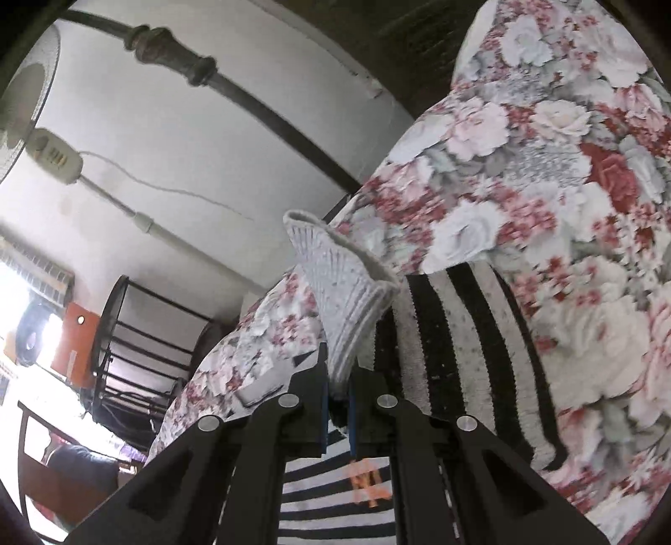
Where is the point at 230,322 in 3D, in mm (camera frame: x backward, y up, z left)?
(-935, -148, 414)

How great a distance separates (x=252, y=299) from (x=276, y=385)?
0.514 metres

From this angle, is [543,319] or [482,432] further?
[543,319]

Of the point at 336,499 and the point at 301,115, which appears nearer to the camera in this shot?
the point at 336,499

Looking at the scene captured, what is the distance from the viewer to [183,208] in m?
0.595

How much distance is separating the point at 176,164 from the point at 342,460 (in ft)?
2.395

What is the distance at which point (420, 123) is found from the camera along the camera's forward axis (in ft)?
0.913

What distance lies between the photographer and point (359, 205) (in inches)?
11.72

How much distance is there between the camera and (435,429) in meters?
0.068

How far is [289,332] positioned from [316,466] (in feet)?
0.572

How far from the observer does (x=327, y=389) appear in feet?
0.287

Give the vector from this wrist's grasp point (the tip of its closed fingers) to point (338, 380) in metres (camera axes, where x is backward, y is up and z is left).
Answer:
(0.036, 0.000, 0.001)

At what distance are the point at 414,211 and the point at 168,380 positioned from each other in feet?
4.370

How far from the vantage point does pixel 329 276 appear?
4.41 inches

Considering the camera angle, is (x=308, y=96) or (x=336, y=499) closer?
(x=336, y=499)

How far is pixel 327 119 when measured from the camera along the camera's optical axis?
2.001 ft

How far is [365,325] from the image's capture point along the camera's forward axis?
9.4cm

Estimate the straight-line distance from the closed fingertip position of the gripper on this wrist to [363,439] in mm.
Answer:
65

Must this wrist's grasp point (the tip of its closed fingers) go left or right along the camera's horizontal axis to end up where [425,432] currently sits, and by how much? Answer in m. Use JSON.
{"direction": "right", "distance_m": 0.024}

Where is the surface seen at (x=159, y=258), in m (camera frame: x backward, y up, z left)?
(-0.708, 0.089, 0.596)

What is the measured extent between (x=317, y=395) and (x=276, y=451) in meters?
0.029

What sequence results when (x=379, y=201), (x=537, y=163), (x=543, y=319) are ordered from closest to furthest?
1. (x=543, y=319)
2. (x=537, y=163)
3. (x=379, y=201)

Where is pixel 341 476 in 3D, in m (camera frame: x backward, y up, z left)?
(-0.201, -0.188, -0.004)

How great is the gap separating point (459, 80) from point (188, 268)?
34.91 inches

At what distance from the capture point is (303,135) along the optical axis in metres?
0.426

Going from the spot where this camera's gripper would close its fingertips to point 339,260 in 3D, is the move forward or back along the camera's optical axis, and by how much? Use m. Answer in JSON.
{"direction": "back", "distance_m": 0.021}

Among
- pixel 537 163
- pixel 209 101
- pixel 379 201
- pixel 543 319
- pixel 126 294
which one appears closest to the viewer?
pixel 543 319
